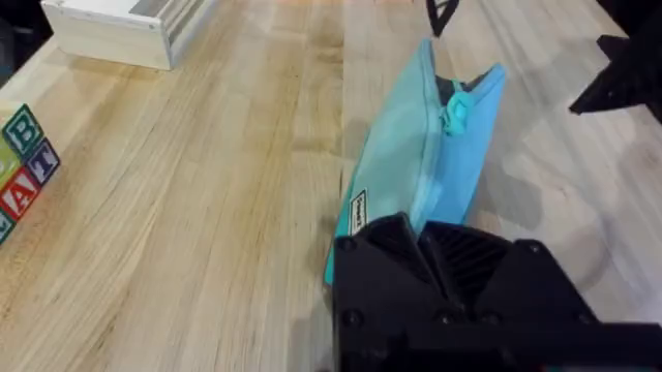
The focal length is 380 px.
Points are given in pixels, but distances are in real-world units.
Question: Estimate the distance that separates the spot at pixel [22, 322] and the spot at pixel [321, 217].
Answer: I get 202 mm.

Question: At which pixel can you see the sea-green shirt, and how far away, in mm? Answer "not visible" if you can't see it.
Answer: not visible

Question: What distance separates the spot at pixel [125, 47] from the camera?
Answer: Looks like 379 mm.

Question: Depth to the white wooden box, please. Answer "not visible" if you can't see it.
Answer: Its depth is about 366 mm.

